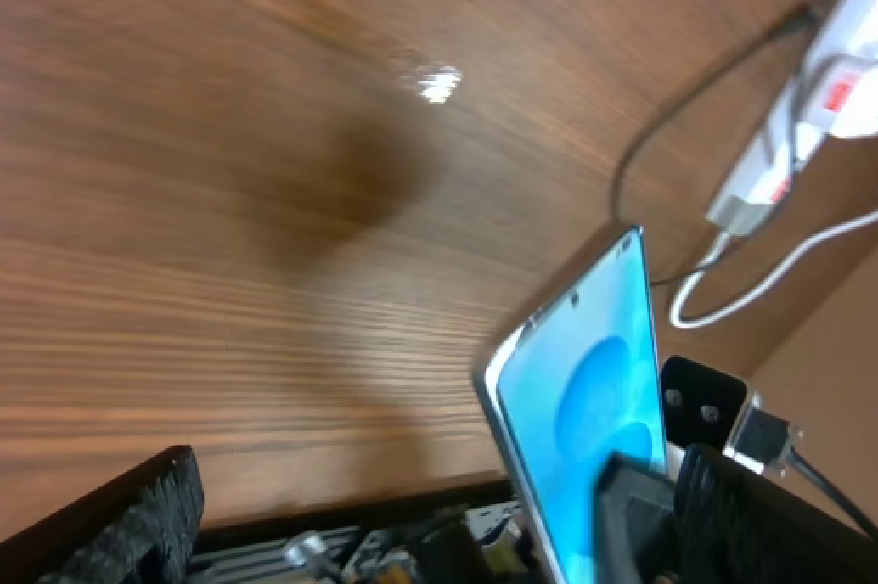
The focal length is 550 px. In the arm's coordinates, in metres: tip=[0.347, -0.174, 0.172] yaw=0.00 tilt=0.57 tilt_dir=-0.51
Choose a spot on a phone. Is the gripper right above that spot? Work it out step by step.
Phone: pixel (568, 381)
Spot straight below the gripper: (215, 92)
Gap right in the image ≈ 0.054 m
Gap up in the image ≈ -0.034 m
Image right, in the arm's axes = (cos(yaw), sin(yaw)) = (cos(0.00), sin(0.00)) = (1.000, 0.000)
Image up, in the arm's axes = (-sin(yaw), cos(yaw)) = (0.000, 1.000)
Move = gap right × image right + gap up × image up = 0.054 × (1.000, 0.000) + (-0.034) × (0.000, 1.000) = (0.054, -0.034) m
Target = tip + move = (0.347, -0.174) + (0.054, -0.034) = (0.401, -0.208) m
Length of the move = √(0.054² + (-0.034)²) = 0.064 m
Lined up (within 0.02 m)? 0.064 ≥ 0.02, so no
